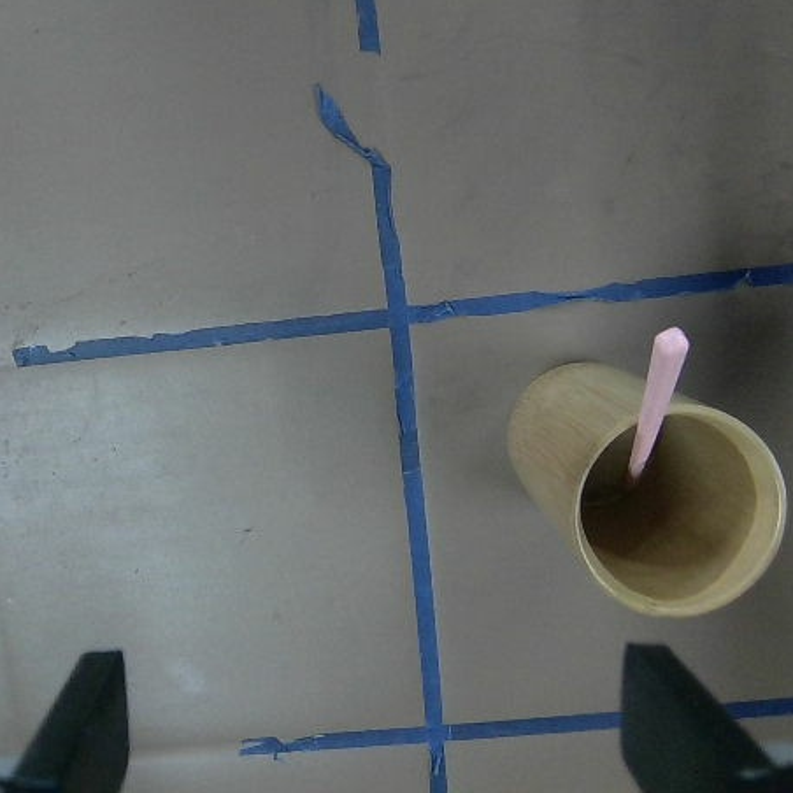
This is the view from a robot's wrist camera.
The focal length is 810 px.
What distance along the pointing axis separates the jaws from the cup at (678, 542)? Approximately 19.2 cm.
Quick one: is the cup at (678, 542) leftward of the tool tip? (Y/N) N
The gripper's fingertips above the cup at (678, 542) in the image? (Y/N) N.
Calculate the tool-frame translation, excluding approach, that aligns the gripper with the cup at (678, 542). Right: 14.9 cm, down: 3.4 cm.
